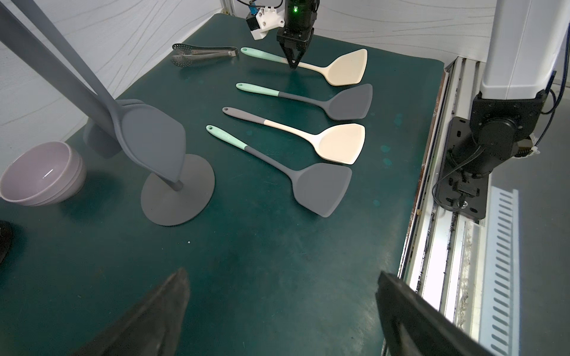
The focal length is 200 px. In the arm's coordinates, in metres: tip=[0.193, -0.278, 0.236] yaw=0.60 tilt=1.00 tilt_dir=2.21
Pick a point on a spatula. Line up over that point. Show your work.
Spatula: at (321, 182)
Spot straight below the gripper: (291, 293)
Error right in the image: about 0.056 m
Error up in the image: about 0.154 m
Image right, in the arm's axes = (cos(yaw), sin(yaw)) = (cos(0.60), sin(0.60)) = (0.825, 0.565)
Image up, in the arm's axes = (-sin(yaw), cos(yaw)) = (-0.565, 0.825)
Move = error right * image right + error up * image up = 0.056 * (0.825, 0.565) + 0.154 * (-0.565, 0.825) = (-0.041, 0.159) m
Target = tip + move = (0.193, -0.278) + (-0.041, 0.159) = (0.152, -0.119) m
Distance to move = sqrt((-0.041)^2 + 0.159^2) = 0.164 m
Lined up before the move (within 0.02 m)? 0.164 >= 0.02, so no
